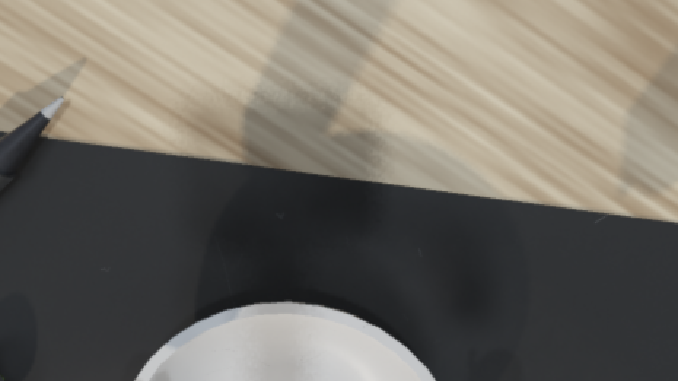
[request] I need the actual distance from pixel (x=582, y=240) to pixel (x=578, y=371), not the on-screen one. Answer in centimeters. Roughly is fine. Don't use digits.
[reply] Four centimetres
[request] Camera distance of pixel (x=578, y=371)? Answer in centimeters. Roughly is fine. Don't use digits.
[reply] Seventeen centimetres
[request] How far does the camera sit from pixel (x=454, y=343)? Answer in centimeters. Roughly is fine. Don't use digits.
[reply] Seventeen centimetres
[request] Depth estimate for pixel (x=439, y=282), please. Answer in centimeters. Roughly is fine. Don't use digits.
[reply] Seventeen centimetres
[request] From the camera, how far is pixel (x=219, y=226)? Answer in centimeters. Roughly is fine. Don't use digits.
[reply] Seventeen centimetres
